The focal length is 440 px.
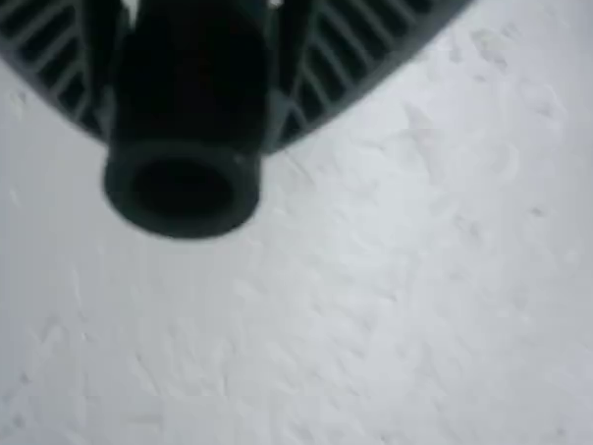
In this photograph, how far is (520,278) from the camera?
249 millimetres

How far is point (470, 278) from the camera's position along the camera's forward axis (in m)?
0.253

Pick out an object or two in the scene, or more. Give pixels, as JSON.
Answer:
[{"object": "black sleeve", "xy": [184, 188]}]

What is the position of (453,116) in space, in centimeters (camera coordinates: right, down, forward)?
(8.3, -5.6, 23.9)

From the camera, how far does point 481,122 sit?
0.779 feet

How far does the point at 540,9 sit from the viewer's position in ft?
0.735

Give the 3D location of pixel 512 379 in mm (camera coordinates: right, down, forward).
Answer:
(123, 89, 259)

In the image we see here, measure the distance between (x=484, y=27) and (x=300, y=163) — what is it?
117 mm

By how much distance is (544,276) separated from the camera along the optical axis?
247 millimetres

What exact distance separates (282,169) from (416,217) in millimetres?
81

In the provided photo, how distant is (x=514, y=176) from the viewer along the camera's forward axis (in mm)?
240

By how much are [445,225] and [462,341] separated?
0.068m

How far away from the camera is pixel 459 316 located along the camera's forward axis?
258 mm

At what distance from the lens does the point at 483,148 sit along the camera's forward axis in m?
0.240
